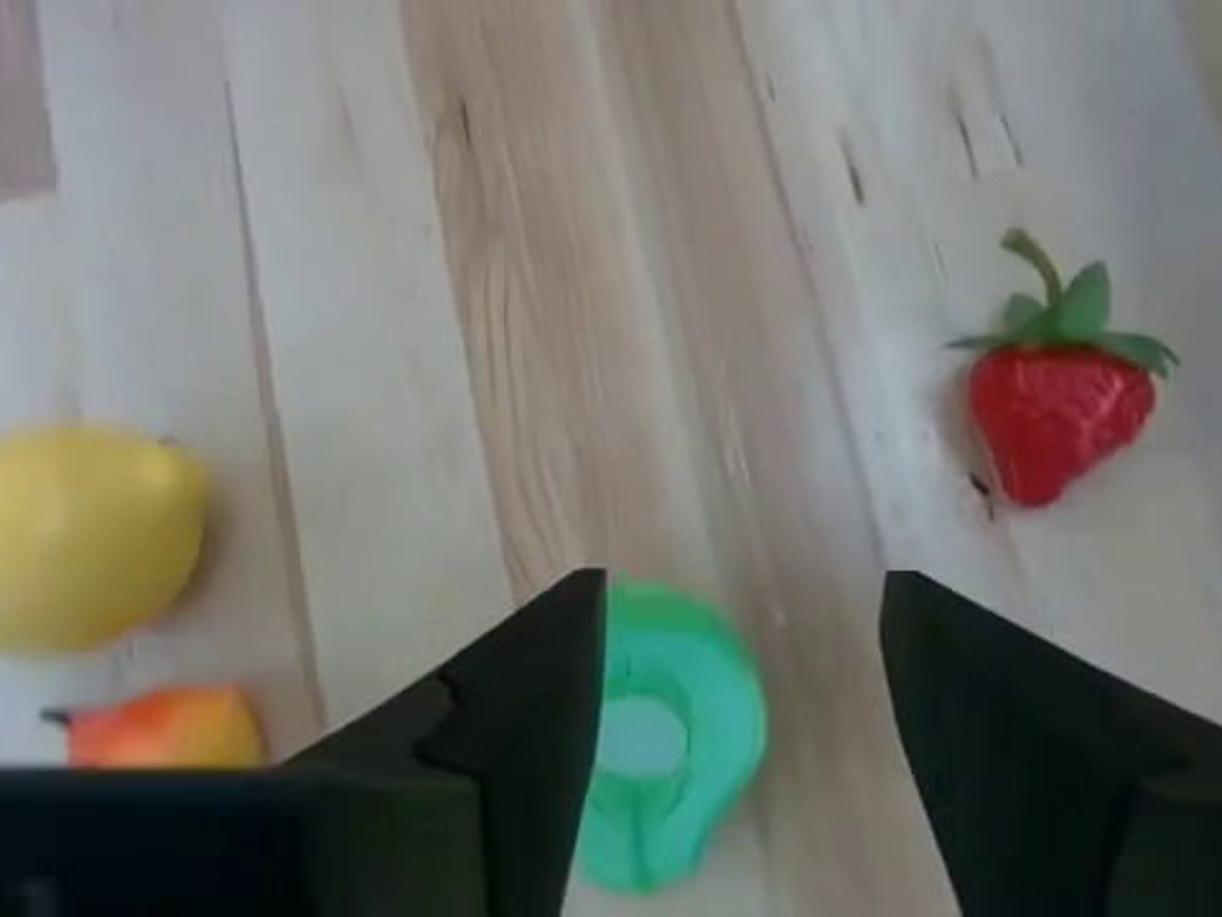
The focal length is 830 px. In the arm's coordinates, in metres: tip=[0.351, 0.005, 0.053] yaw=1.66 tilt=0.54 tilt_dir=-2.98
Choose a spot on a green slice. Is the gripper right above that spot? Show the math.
Green slice: pixel (681, 717)
Going straight down, the gripper lands at: (732, 603)
Offset right in the image ≈ -0.011 m
Offset up in the image ≈ -0.019 m
Image right, in the arm's axes = (cos(yaw), sin(yaw)) = (cos(1.66), sin(1.66)) = (-0.089, 0.996)
Image up, in the arm's axes = (-sin(yaw), cos(yaw)) = (-0.996, -0.089)
Move = offset right · image right + offset up · image up = -0.011 · (-0.089, 0.996) + (-0.019) · (-0.996, -0.089) = (0.020, -0.009) m
Target = tip + move = (0.351, 0.005) + (0.020, -0.009) = (0.371, -0.004) m
Distance to move = √(0.020² + (-0.009)²) = 0.022 m
Lined up (within 0.02 m)? 0.022 ≥ 0.02, so no
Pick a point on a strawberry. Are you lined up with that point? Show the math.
Strawberry: pixel (1060, 378)
Going straight down, the gripper lands at: (732, 603)
Offset right in the image ≈ 0.059 m
Offset up in the image ≈ 0.040 m
Image right, in the arm's axes = (cos(yaw), sin(yaw)) = (cos(1.66), sin(1.66)) = (-0.089, 0.996)
Image up, in the arm's axes = (-sin(yaw), cos(yaw)) = (-0.996, -0.089)
Move = offset right · image right + offset up · image up = 0.059 · (-0.089, 0.996) + 0.040 · (-0.996, -0.089) = (-0.045, 0.055) m
Target = tip + move = (0.351, 0.005) + (-0.045, 0.055) = (0.306, 0.060) m
Distance to move = √((-0.045)² + 0.055²) = 0.071 m
Lined up (within 0.02 m)? 0.071 ≥ 0.02, so no
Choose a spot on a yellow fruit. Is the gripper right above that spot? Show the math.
Yellow fruit: pixel (52, 531)
Going straight down, the gripper lands at: (732, 603)
Offset right in the image ≈ -0.121 m
Offset up in the image ≈ 0.013 m
Image right, in the arm's axes = (cos(yaw), sin(yaw)) = (cos(1.66), sin(1.66)) = (-0.089, 0.996)
Image up, in the arm's axes = (-sin(yaw), cos(yaw)) = (-0.996, -0.089)
Move = offset right · image right + offset up · image up = -0.121 · (-0.089, 0.996) + 0.013 · (-0.996, -0.089) = (-0.002, -0.122) m
Target = tip + move = (0.351, 0.005) + (-0.002, -0.122) = (0.349, -0.117) m
Distance to move = √((-0.002)² + (-0.122)²) = 0.122 m
Lined up (within 0.02 m)? 0.122 ≥ 0.02, so no
